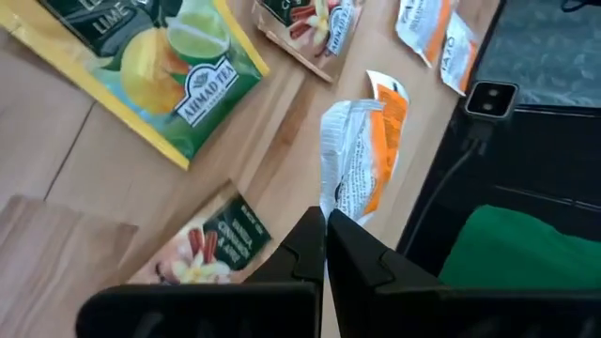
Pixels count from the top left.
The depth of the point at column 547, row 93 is one hundred ninety-five centimetres.
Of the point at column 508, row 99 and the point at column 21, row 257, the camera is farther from the point at column 508, row 99.
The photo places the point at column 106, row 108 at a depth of eleven centimetres.
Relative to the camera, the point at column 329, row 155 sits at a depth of eleven centimetres.
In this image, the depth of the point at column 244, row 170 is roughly sixteen centimetres.
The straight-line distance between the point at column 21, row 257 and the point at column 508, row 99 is forty-one centimetres.
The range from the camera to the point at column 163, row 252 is fourteen centimetres.
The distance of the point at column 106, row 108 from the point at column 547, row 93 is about two hundred fifty-two centimetres.
